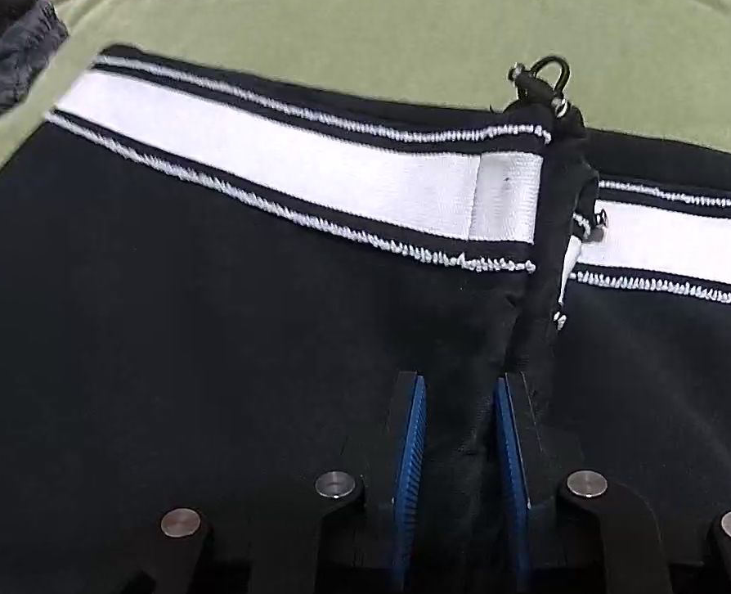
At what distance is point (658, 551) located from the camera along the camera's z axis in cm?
5.7

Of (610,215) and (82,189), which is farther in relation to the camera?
(82,189)

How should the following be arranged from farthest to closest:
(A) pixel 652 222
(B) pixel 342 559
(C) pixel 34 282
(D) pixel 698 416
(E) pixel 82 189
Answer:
(E) pixel 82 189, (C) pixel 34 282, (A) pixel 652 222, (D) pixel 698 416, (B) pixel 342 559

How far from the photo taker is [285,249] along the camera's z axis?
169 millimetres

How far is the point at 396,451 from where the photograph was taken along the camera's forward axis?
9.2cm

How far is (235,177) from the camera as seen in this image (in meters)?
0.19

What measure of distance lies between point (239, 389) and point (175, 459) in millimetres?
29

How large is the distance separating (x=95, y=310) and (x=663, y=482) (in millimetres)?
187

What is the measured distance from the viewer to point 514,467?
0.284 feet

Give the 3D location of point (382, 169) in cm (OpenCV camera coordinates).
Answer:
(0.5, -4.4, 17.1)

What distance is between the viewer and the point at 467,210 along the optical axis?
0.15 meters

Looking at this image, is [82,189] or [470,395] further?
[82,189]

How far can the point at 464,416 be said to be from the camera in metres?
0.13

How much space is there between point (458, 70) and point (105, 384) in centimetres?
22.2

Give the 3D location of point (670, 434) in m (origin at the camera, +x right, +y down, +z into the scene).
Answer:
(0.080, 0.039, 0.114)

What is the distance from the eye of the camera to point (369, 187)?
170mm

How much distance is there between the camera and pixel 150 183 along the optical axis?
19.8 cm

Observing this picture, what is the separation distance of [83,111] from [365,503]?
24.7cm

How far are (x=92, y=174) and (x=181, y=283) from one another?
90mm

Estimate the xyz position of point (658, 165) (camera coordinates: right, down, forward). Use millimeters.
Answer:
(109, -49, 162)

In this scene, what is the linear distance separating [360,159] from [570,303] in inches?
3.49

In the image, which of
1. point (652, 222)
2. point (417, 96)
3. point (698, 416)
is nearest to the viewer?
point (698, 416)
